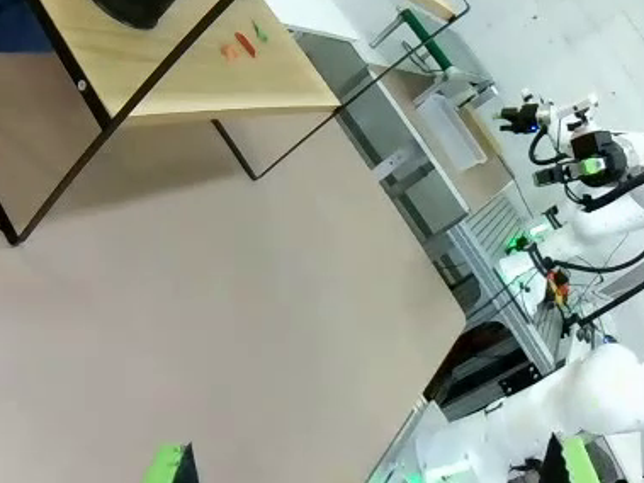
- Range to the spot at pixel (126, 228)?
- About 58.6 cm.
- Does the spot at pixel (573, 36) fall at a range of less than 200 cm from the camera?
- No.
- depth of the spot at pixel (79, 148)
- About 59.3 cm.
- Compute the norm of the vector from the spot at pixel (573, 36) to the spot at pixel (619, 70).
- About 33.6 cm.
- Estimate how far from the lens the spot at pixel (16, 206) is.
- About 49.2 cm.
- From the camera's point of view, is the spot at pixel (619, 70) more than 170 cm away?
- Yes.
